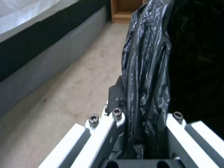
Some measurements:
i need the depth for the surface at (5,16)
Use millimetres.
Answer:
about 445 mm
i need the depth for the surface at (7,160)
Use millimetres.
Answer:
about 461 mm
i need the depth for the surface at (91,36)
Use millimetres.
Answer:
about 1084 mm
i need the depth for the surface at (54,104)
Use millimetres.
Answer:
about 631 mm
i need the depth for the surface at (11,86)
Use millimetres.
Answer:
about 613 mm
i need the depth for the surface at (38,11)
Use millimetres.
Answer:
about 561 mm
